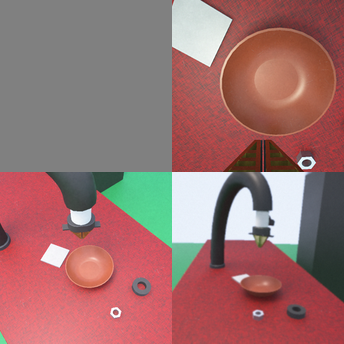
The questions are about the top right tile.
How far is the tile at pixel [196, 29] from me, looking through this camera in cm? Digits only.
25.9
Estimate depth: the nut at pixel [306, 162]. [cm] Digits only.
34.5
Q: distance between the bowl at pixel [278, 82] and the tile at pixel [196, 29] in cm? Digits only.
15.5
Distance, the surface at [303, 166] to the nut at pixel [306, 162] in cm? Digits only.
1.3
